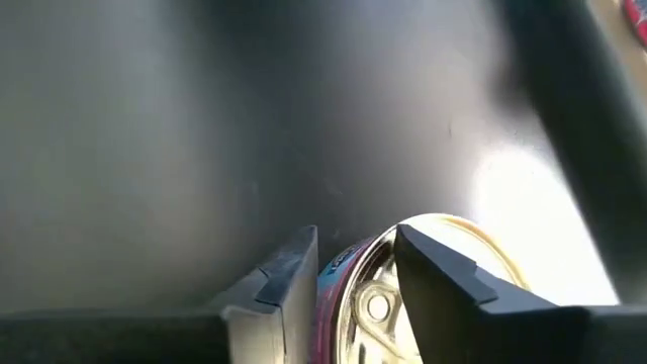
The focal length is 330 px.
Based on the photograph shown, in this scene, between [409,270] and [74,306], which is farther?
[74,306]

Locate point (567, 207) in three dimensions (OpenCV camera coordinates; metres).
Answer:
(0.162, 0.017, 0.220)

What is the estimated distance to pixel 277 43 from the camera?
16.9cm

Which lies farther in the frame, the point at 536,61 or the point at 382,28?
the point at 536,61

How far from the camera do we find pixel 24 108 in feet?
0.396

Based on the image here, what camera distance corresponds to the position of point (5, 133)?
0.117 meters

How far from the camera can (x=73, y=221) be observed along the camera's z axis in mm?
117

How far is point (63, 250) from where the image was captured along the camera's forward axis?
0.113m

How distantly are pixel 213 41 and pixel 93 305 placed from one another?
0.398 feet

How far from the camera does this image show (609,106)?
26.9 centimetres

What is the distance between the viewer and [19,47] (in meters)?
0.126

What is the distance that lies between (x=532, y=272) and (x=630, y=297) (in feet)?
0.296

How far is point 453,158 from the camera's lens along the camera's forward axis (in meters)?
0.193

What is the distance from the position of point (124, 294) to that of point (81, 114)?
0.072 meters

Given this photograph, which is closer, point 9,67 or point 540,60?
point 9,67

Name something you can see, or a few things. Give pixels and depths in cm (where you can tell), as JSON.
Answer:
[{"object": "gold lid", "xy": [373, 301], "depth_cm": 10.4}, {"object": "side wall", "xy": [336, 264]}]

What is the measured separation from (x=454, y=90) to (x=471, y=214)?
0.081 meters

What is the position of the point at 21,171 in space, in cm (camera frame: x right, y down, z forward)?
(-10.9, -0.4, 11.5)
